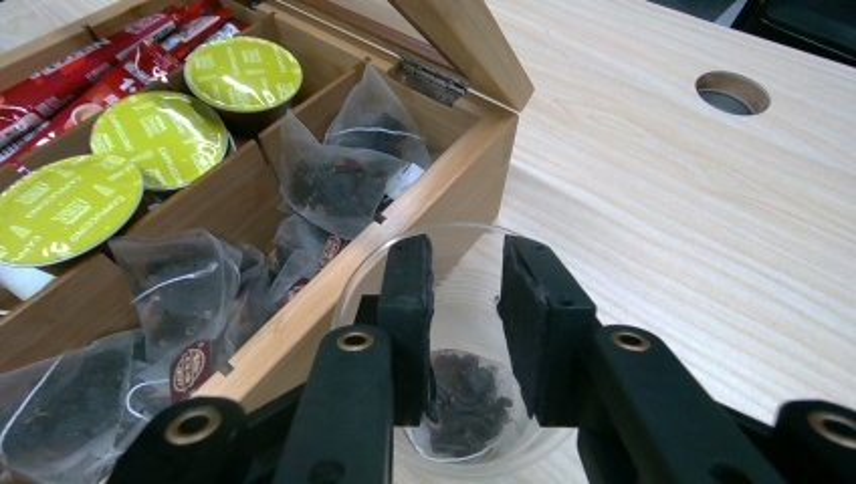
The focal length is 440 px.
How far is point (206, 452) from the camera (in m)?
0.053
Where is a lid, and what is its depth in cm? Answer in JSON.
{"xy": [69, 204], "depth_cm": 15.6}
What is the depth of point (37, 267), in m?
0.145
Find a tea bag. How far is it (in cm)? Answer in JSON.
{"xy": [334, 176], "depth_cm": 17.8}
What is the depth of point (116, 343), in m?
0.168
